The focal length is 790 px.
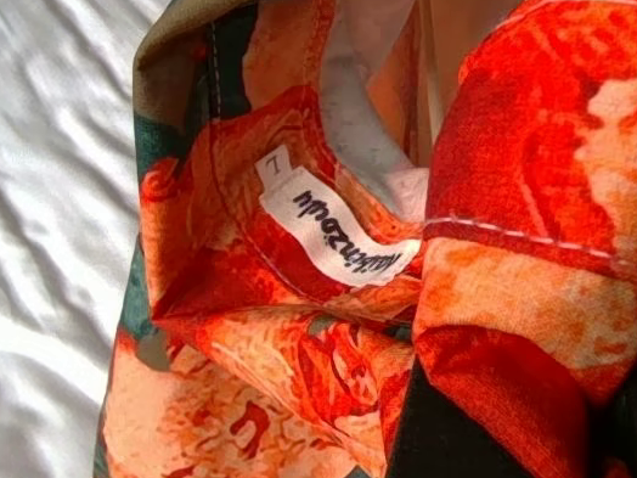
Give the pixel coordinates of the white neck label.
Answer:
(333, 229)

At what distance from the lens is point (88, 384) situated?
0.477 metres

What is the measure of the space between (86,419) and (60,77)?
0.322 meters

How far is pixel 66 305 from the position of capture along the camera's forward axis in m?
0.512

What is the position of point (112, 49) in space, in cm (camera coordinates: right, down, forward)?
(-17.3, -16.3, 71.6)

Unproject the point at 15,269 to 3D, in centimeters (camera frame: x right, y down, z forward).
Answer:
(-18.1, 1.7, 52.9)

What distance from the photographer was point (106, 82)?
68.1cm

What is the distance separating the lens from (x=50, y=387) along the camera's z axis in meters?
0.472

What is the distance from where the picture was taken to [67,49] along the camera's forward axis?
0.705 m

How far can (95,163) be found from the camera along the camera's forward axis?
0.607 meters

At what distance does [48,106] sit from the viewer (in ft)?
2.127

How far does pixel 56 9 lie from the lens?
2.443 ft
